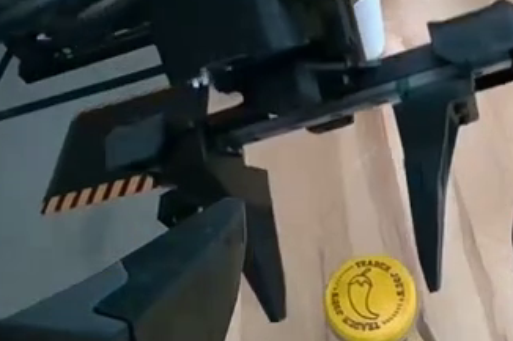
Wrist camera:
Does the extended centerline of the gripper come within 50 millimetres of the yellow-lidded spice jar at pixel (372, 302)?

No.

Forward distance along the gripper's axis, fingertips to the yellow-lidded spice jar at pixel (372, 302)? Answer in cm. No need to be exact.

Only counting the approach direction, the yellow-lidded spice jar at pixel (372, 302) is forward of the fingertip plane by 11 centimetres.

